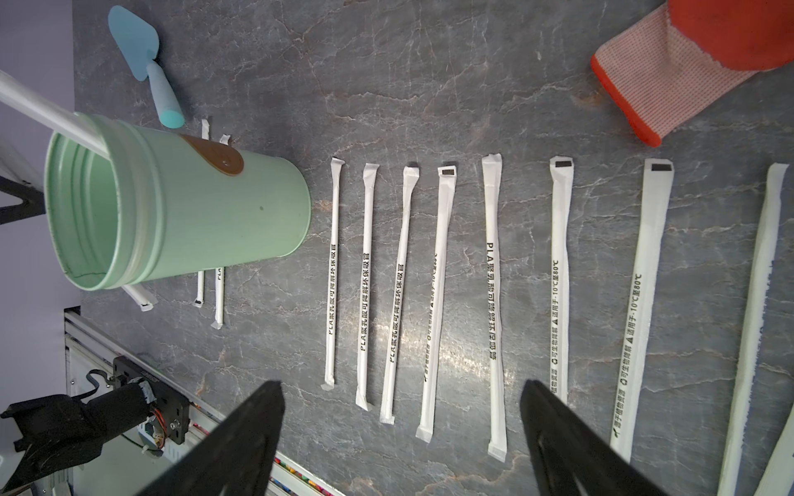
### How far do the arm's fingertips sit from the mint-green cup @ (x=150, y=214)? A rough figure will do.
18 cm.

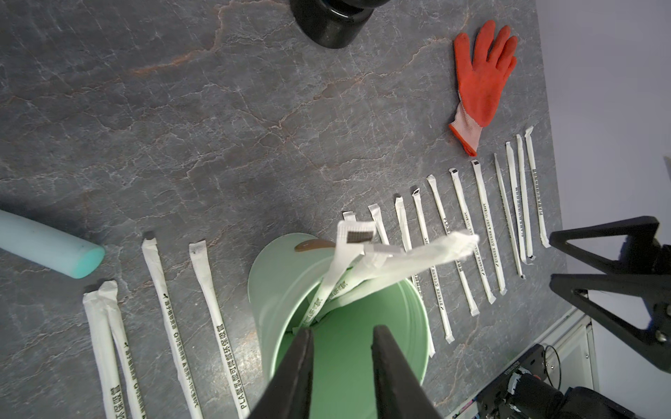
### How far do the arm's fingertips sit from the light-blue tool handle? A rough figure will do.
21 cm.

